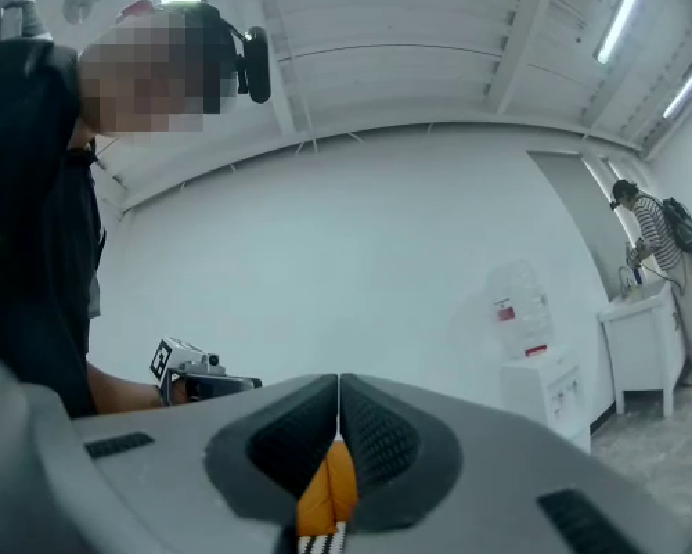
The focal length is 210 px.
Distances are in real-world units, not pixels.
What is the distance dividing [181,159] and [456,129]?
2508 mm

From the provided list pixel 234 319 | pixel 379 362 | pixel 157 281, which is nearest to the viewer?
pixel 379 362

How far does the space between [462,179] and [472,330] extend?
43.09 inches

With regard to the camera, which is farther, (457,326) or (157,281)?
(157,281)

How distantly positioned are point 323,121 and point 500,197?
4.830ft

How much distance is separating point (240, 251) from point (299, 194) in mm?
584

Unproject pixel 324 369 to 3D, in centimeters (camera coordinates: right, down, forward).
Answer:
(-11.0, 48.6, 104.6)

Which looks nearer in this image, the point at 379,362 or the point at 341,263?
the point at 379,362

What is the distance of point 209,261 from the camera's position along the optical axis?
1.311 m

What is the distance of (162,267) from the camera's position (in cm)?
133.5

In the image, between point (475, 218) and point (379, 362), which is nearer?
point (379, 362)

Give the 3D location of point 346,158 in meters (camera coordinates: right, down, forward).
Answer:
(0.010, -0.934, 1.508)

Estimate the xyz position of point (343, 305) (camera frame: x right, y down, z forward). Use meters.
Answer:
(-0.011, 0.158, 1.148)

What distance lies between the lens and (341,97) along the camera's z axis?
1.315 meters

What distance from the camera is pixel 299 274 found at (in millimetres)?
1224

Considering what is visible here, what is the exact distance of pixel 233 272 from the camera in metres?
1.266

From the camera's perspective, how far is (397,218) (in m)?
1.299

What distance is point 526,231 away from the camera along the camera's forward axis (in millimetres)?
1202

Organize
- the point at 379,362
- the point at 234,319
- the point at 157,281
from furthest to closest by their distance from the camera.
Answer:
the point at 157,281 > the point at 234,319 > the point at 379,362

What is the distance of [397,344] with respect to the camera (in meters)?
1.060

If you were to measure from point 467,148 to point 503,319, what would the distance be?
1454 millimetres

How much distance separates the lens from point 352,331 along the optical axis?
3.607 ft

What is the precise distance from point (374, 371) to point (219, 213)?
5.125 ft
